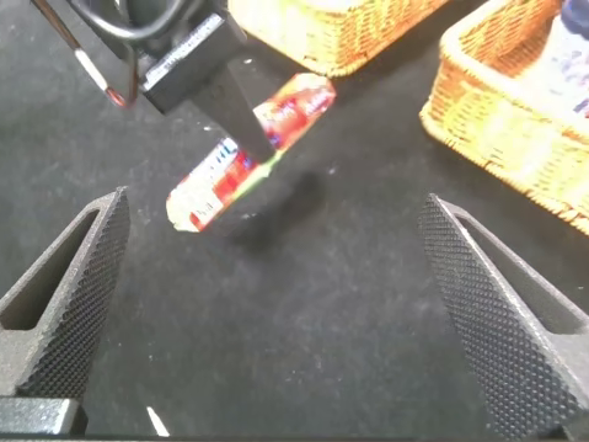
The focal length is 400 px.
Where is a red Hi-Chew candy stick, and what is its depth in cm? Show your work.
Location: (226, 174)
Endpoints: (174, 226), (326, 79)
Size in the image = sqrt((326 - 174)^2 + (226 - 79)^2) = 211 px
Actual size ≈ 13.3 cm
Distance from the camera = focal length * actual size / size in the image = 400 * 13.3 / 211 = 25.2 cm
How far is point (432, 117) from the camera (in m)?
0.307
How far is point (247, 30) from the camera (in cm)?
41.3
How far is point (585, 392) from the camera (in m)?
0.065
